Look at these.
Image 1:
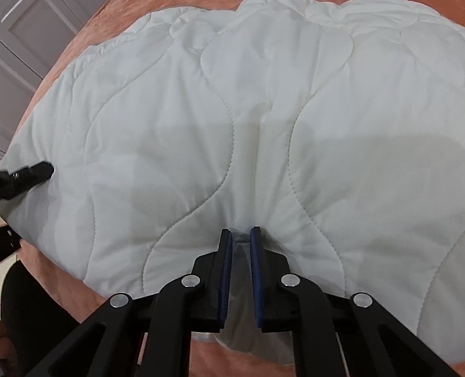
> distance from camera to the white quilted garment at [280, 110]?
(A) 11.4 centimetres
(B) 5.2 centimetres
(A)
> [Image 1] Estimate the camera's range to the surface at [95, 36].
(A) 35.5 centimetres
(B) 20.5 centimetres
(A)
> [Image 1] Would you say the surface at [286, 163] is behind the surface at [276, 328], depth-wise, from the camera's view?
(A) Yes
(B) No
(A)
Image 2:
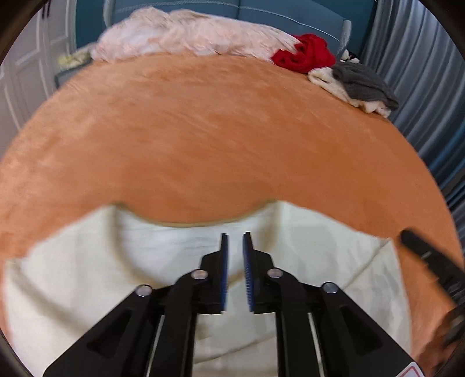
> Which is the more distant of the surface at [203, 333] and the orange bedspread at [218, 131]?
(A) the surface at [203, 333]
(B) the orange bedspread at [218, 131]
(B)
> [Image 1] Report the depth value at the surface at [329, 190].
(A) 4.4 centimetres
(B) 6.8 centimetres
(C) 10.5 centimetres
(C)
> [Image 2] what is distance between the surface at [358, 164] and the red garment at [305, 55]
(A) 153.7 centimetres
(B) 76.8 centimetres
(B)
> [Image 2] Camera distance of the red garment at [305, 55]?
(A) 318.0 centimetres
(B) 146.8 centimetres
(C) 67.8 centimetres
(C)
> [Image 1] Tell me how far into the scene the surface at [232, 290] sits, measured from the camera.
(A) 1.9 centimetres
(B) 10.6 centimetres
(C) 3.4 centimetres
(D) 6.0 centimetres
(B)
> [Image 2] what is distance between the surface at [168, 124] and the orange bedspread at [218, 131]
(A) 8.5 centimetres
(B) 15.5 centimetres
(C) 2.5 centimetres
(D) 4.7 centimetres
(A)
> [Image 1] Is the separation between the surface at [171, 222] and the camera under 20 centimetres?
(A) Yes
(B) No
(A)
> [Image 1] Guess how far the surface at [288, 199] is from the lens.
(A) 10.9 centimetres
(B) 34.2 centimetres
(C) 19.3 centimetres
(A)
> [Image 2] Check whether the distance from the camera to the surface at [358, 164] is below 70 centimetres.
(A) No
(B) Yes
(B)
